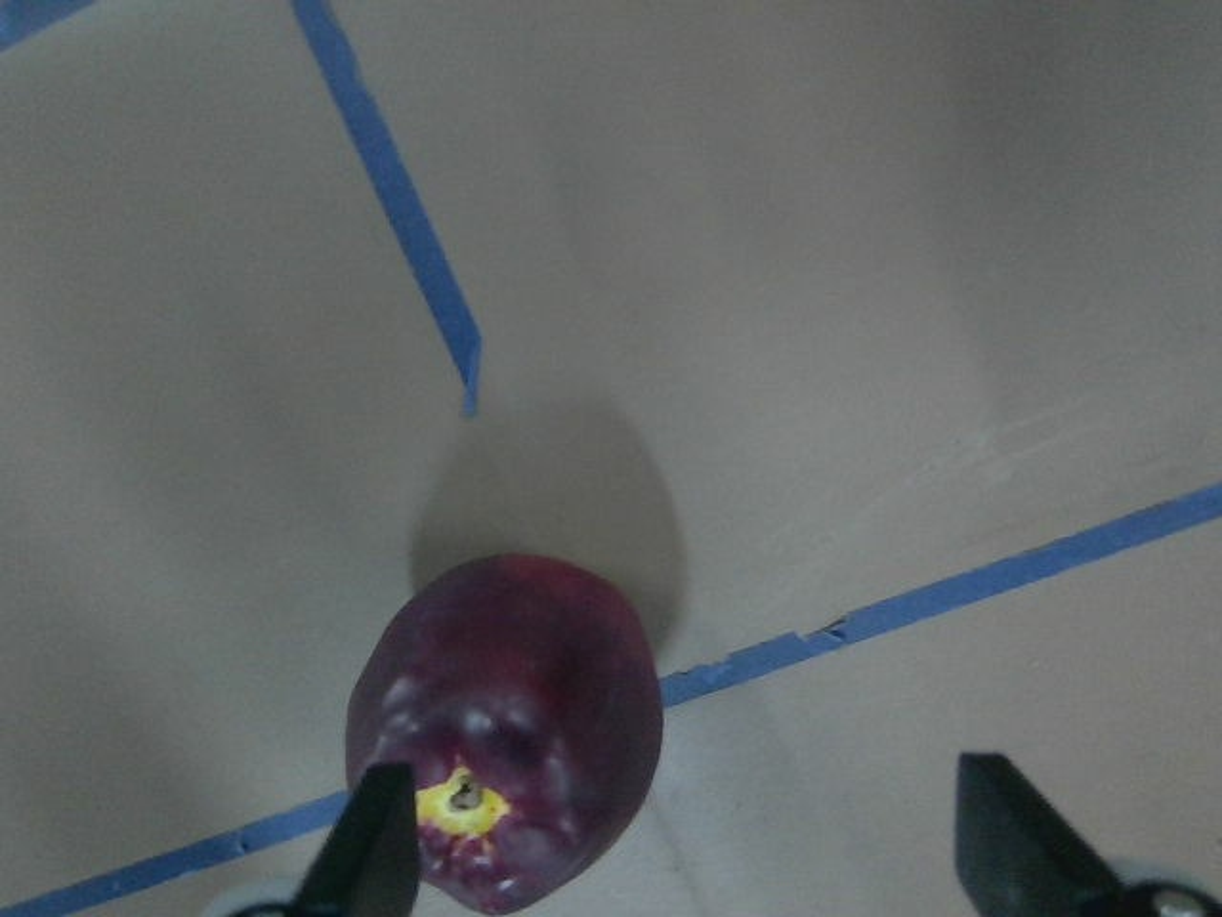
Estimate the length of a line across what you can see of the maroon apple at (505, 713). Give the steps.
True size ≈ 7.4 cm
Edges: (415, 597), (608, 847)
Size in pixels = √((608 - 415)² + (847 - 597)²) = 316 px
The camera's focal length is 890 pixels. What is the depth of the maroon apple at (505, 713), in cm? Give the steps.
Depth = focal length × true size / size in pixels = 890 × 7.4 / 316 = 20.8 cm
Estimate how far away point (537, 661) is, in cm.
19.5
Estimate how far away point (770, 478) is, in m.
0.24
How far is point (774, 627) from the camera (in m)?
0.26
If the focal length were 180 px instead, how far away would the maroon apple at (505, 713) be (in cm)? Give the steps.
Depth = focal length × true size / size in pixels = 180 × 7.4 / 316 = 4.2 cm
